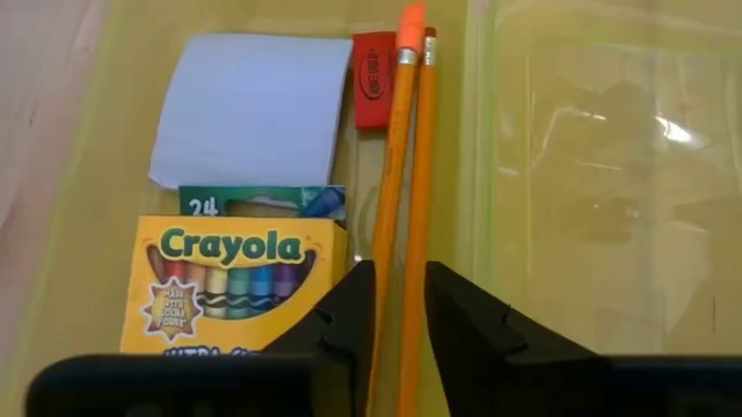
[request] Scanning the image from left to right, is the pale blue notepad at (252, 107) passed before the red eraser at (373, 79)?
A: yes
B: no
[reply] A
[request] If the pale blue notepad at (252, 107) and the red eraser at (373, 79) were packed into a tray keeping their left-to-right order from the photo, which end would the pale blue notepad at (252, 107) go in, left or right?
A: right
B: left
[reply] B
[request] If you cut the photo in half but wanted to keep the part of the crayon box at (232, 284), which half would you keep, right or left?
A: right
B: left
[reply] B
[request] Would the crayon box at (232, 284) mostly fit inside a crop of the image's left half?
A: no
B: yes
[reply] B
